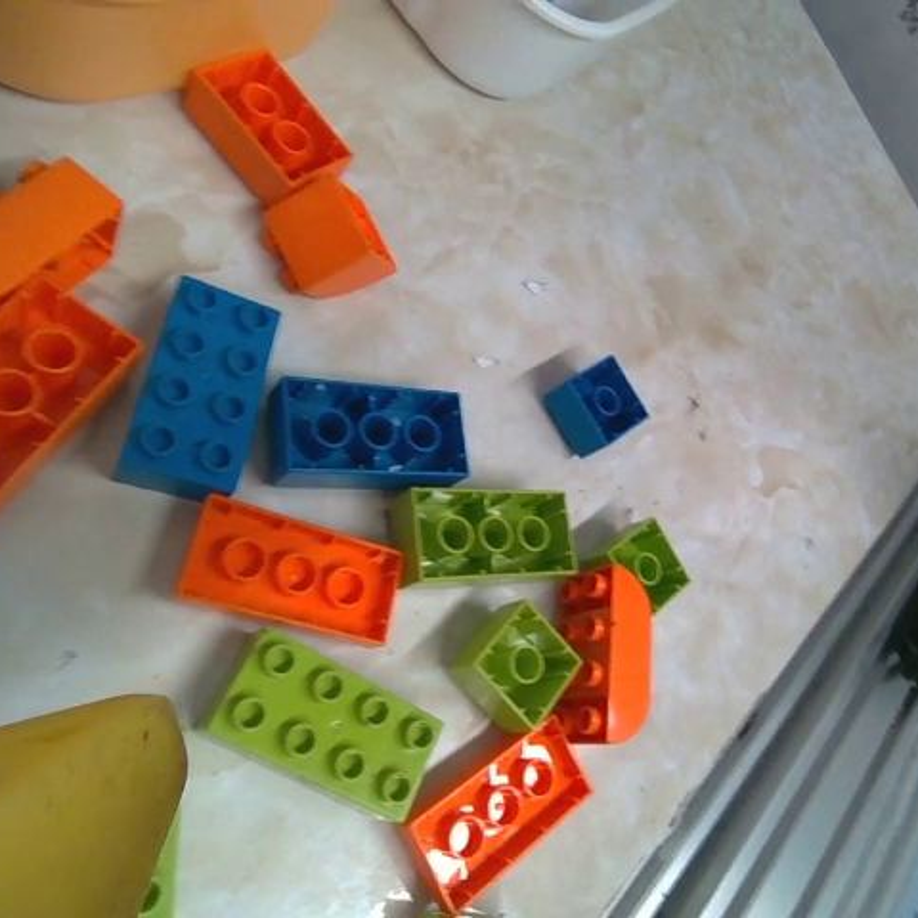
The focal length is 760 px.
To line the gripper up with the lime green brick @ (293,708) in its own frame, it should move 7.4cm to the left and 8.2cm down.
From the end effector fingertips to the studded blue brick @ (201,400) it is 17.3cm.
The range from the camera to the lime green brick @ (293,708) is 21.1cm.
